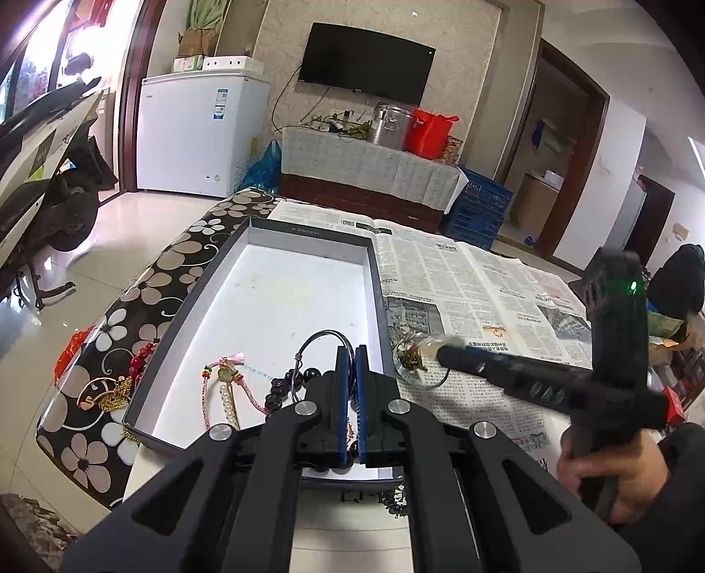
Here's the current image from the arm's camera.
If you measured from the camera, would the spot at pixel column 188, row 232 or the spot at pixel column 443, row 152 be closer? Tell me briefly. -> Going with the spot at pixel column 188, row 232.
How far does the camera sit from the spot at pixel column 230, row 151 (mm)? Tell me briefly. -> 1372 mm or so.
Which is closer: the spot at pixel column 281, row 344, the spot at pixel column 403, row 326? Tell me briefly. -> The spot at pixel column 281, row 344 is closest.
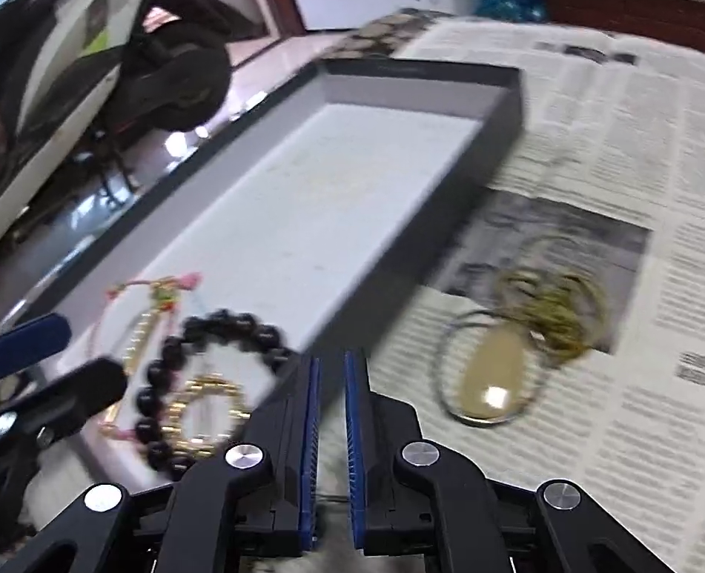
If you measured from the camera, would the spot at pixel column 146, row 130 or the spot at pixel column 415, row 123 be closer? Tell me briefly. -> Going with the spot at pixel column 415, row 123.
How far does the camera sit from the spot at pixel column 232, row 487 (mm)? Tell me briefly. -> 73 mm or so.
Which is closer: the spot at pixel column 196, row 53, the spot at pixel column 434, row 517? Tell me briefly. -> The spot at pixel column 434, row 517 is closest.
